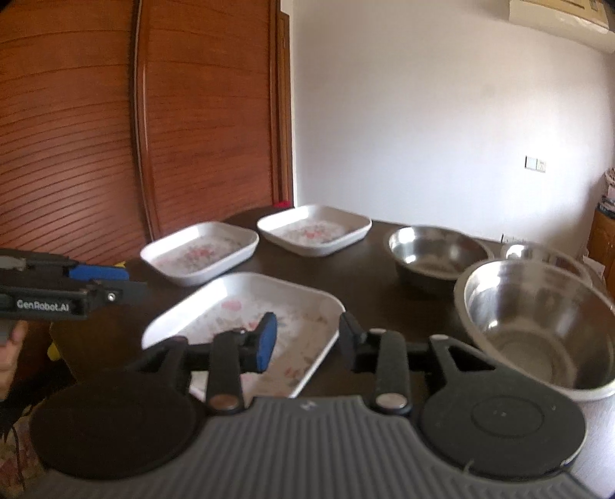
* **the wooden slatted door at pixel (153, 114) depth estimate:** 68.0 cm
* **the spot at (178, 314) range from camera:** 22.9 cm
* **the spot at (484, 165) depth:** 158.0 cm
* **spatial distance the wooden slatted door at pixel (153, 114) to the spot at (116, 233):** 36.8 cm
* **the spot at (389, 295) depth (from camera):** 28.3 cm
* **the spot at (427, 45) depth estimate:** 141.7 cm
* **the spot at (116, 233) observed depth:** 69.1 cm
* **the spot at (408, 185) to the spot at (178, 314) straight line:** 194.4 cm
